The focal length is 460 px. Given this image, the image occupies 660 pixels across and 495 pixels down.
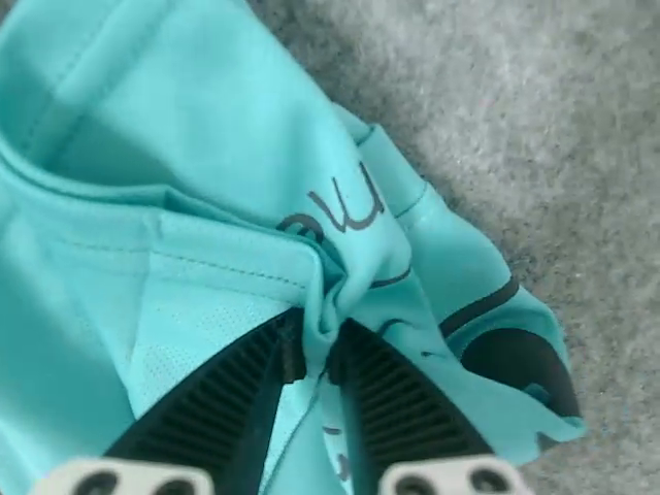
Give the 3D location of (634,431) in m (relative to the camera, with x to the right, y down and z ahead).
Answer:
(0.103, 0.064, 0.163)

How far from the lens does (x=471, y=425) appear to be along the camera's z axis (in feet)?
0.288

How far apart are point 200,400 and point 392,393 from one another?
39 millimetres

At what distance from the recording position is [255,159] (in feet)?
0.374

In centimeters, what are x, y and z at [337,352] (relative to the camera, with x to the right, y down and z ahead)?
(-0.1, 2.6, 11.5)

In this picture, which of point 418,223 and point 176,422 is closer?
point 176,422

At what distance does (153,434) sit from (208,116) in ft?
0.229

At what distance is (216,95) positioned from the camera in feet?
0.354

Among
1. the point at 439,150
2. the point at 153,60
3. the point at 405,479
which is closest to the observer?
the point at 405,479

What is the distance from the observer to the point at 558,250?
0.449ft

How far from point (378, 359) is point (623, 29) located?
0.102 meters

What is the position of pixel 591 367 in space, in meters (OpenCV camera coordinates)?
(0.082, 0.039, 0.152)

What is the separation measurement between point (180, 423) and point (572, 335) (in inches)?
4.72

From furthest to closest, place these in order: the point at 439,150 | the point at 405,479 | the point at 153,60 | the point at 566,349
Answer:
the point at 566,349, the point at 439,150, the point at 153,60, the point at 405,479

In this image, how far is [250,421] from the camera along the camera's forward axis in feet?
0.298

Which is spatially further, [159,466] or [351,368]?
[351,368]

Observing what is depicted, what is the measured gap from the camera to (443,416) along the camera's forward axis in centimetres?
9.0

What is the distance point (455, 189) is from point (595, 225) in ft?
0.141

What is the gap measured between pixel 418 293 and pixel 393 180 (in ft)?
0.106

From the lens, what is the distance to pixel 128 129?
0.110m

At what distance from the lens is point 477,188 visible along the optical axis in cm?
12.9

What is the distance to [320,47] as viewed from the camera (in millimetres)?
115
